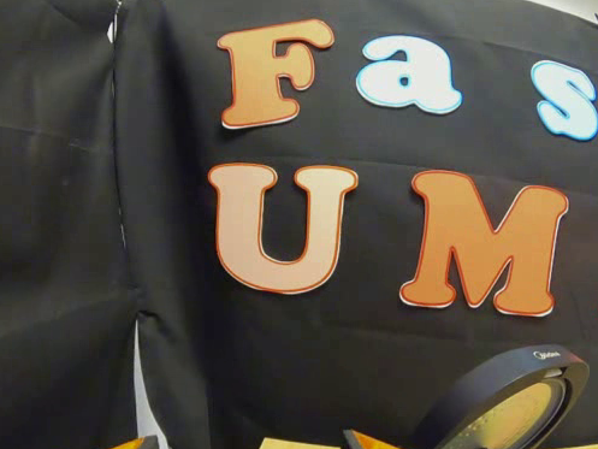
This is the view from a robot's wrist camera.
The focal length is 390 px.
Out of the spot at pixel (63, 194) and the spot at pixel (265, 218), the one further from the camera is the spot at pixel (265, 218).
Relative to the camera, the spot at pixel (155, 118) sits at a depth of 921 mm.
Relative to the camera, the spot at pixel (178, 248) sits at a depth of 938 mm.
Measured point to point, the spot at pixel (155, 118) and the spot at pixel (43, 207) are 427 mm apart.
